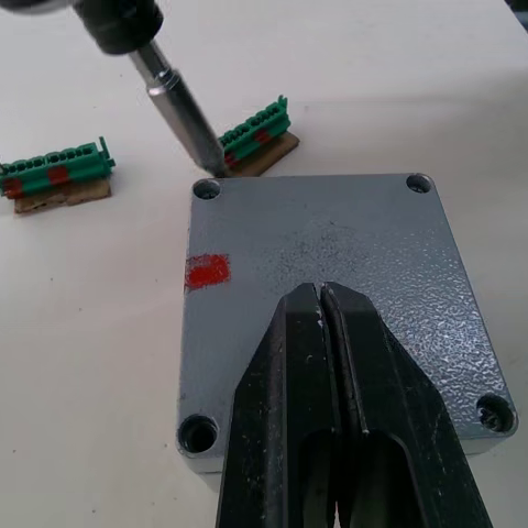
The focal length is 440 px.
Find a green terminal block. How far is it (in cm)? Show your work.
Pixel: (36, 175)
Edges: (49, 153), (58, 185)
Apparent span = sqrt((58 - 49)**2 + (185 - 153)**2) = 33 px
True span ~ 1.4 cm
Depth = focal length * true span / apparent span = 440 * 1.4 / 33 = 18.7 cm
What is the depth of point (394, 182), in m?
0.126
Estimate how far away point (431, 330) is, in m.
0.099
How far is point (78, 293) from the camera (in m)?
0.159
